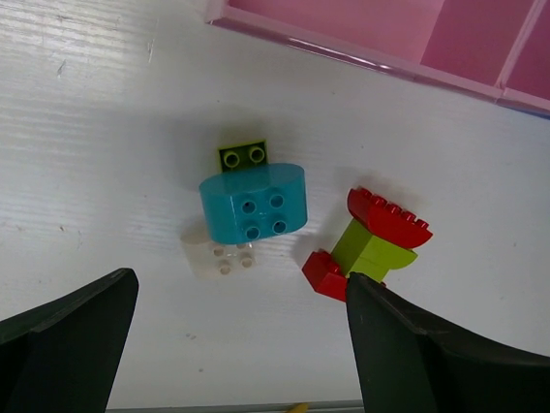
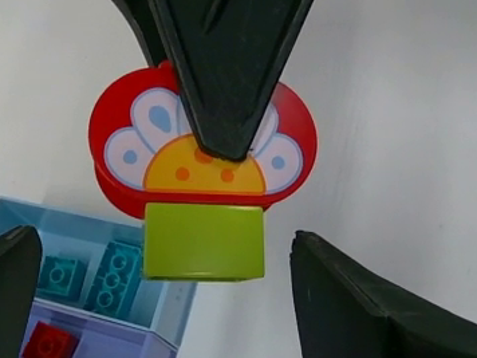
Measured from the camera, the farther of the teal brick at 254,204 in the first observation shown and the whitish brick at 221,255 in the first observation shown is the whitish brick.
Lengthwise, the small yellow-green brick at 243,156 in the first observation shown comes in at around 29 millimeters.
